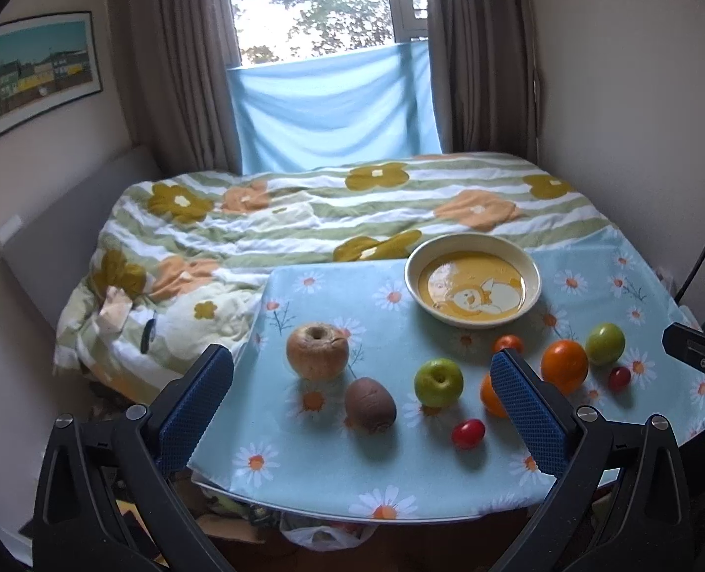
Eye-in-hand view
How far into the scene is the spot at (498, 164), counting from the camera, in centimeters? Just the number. 117.4
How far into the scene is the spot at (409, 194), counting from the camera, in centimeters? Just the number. 105.8
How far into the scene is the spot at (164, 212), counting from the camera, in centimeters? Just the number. 103.1
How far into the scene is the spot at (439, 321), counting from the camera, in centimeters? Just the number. 39.2
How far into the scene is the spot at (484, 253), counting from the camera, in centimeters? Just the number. 46.6
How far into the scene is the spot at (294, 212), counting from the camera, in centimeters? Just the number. 107.0
